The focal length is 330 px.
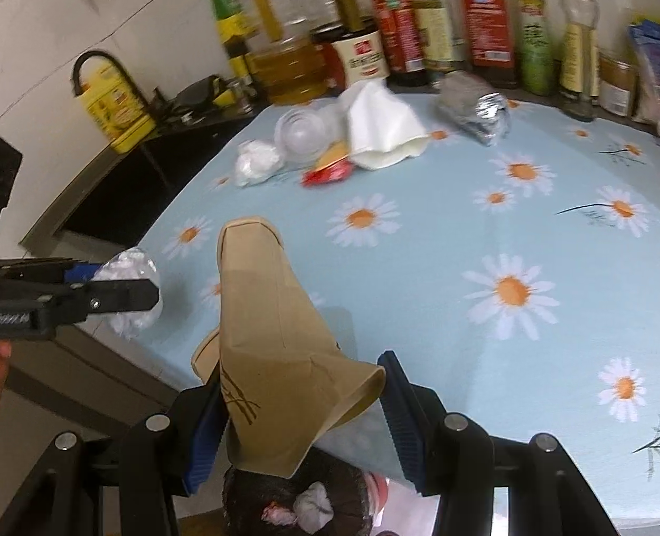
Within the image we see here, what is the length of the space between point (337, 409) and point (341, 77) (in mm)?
449

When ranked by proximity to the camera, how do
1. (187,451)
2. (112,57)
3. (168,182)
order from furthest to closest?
(168,182) → (112,57) → (187,451)

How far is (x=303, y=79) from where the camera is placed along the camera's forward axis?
0.448 m

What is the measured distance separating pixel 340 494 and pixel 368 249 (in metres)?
0.454

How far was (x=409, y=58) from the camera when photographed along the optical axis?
0.379 metres

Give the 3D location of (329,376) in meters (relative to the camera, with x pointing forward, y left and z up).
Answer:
(0.085, 0.000, -0.030)

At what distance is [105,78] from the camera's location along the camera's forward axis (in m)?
0.538

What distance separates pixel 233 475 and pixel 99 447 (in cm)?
49.4

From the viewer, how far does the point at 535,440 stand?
0.062 metres

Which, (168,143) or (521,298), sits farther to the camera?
(168,143)

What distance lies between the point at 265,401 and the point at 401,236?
18.2 centimetres

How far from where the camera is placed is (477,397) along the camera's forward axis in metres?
0.154

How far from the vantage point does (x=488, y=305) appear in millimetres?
186

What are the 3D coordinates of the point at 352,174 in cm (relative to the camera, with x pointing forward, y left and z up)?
(30.5, -2.2, 9.0)

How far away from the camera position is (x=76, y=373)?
0.667 m

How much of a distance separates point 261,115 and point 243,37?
0.145 meters

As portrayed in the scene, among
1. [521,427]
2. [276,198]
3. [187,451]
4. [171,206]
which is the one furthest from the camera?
[171,206]

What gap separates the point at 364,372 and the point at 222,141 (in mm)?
594

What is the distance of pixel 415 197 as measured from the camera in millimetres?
263

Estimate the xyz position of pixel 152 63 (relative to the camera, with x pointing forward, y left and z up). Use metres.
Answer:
(0.605, 0.429, 0.524)

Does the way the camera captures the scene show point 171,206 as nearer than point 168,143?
Yes

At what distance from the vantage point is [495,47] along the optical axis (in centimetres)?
31.5
